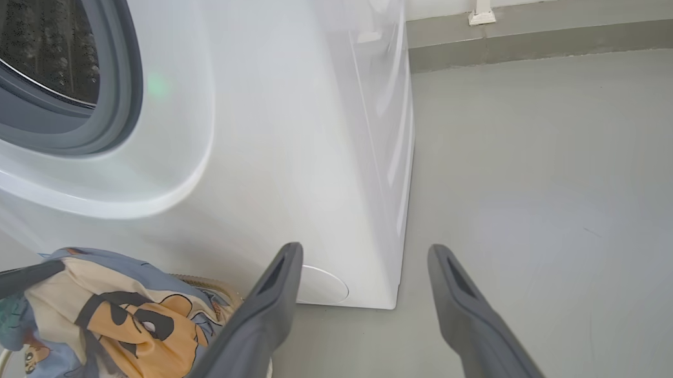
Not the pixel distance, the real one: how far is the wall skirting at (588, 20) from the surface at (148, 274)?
Best guess: 97.5 centimeters.
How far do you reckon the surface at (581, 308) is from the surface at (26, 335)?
Close to 55.0 centimeters.
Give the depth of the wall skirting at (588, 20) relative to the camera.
Depth: 69.4 centimeters.
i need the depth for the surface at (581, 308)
The depth is 35.5 centimeters.
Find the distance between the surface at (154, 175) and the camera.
About 31.7 centimeters.
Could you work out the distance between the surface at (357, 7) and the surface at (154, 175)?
It comes to 24.3 centimeters.
